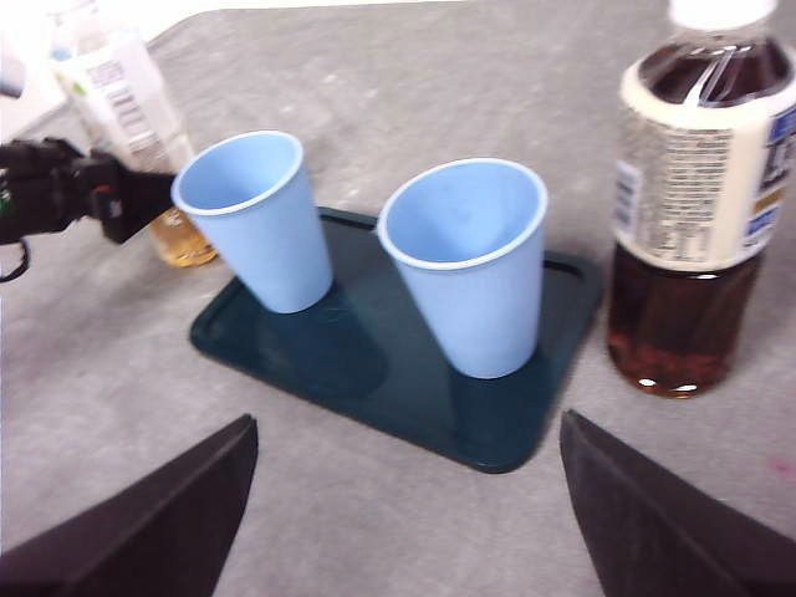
gripper-frame vertical shift to the pale bottle at (118, 81): up: 2.8 in
the tray at (374, 374) offset left or right: left: 0.8 in
gripper advance to level with the pale bottle at (118, 81): 10.7 in
